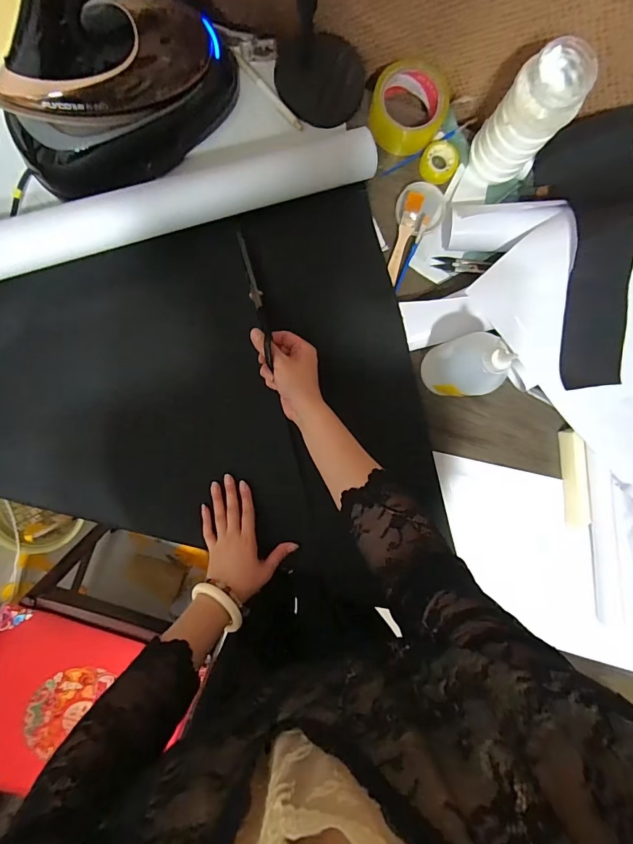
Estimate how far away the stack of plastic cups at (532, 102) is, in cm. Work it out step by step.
Opposite edges: (584, 40), (487, 185)
Physical size ≈ 22.1 cm
Size in pixels = √((584 − 487)² + (185 − 40)²) = 174 px
Focal length ≈ 410 px
Depth = focal length × physical size ÷ size in pixels = 410 × 22.1 ÷ 174 = 52.1 cm
